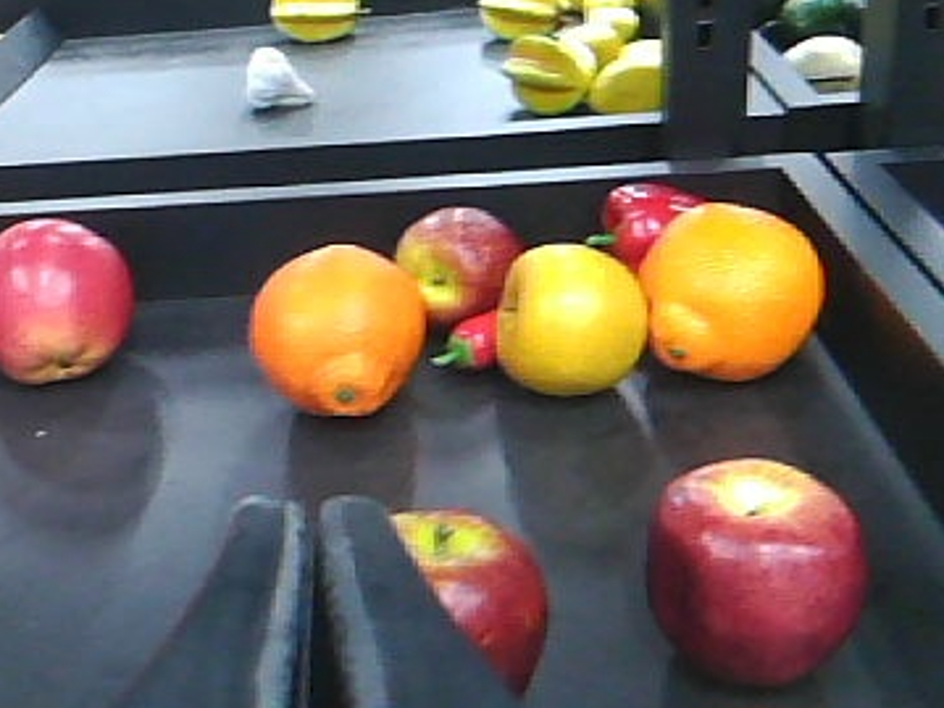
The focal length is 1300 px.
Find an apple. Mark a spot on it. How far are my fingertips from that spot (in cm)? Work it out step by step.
Where the fingertips would meet: pixel (307, 597), depth ≈ 12.0 cm
Apple: pixel (753, 548), depth ≈ 46.8 cm
Forward = object depth − fingertip depth = 46.8 − 12.0 = 34.8 cm
Right of the fingertips ≈ 16.0 cm
Down from the fingertips ≈ 6.9 cm
Total distance = √(forward² + right² + down²) = √(34.8² + 16.0² + 6.9²) = 38.9 cm
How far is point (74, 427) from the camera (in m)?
0.744
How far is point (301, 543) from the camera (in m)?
0.107
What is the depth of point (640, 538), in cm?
59.4
